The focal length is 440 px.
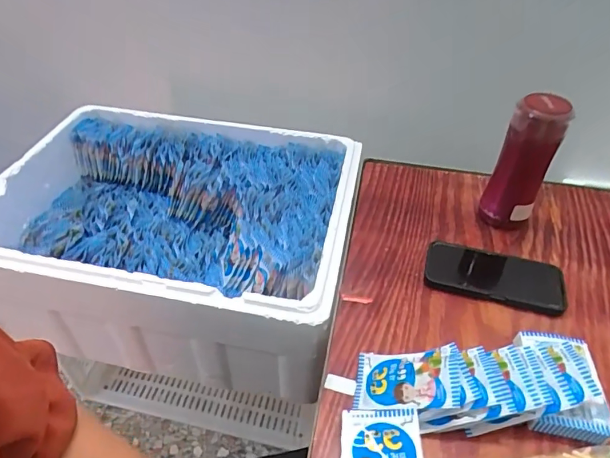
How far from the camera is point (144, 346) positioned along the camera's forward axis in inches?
25.37

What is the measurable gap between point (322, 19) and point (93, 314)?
483mm

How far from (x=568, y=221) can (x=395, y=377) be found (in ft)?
1.352

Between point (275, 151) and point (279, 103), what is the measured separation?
10.2 cm

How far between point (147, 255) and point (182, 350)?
0.206m

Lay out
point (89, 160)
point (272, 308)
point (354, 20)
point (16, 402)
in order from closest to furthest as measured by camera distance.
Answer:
point (16, 402) < point (354, 20) < point (272, 308) < point (89, 160)

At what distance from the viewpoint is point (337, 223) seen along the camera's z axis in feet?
2.110

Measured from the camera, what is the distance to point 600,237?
2.164 feet

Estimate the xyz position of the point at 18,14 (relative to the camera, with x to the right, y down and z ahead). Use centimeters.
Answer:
(-53.4, -39.9, 80.9)

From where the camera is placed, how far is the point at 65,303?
604mm

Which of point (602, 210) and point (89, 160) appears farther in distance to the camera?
point (89, 160)

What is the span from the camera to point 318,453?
0.426m

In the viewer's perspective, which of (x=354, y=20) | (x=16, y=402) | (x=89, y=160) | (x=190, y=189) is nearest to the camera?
(x=16, y=402)

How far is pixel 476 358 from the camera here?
1.509ft

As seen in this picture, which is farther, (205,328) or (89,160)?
(89,160)

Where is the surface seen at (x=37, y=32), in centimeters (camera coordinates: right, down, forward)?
(-50.4, -36.8, 81.7)

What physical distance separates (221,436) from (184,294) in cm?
64.8

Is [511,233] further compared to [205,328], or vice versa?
[511,233]

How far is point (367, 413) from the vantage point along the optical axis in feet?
1.430

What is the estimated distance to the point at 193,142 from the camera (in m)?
0.844

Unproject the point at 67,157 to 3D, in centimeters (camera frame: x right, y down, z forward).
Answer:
(-46.4, -13.8, 84.8)

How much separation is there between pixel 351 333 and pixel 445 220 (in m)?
0.261

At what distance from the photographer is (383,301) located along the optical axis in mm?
566
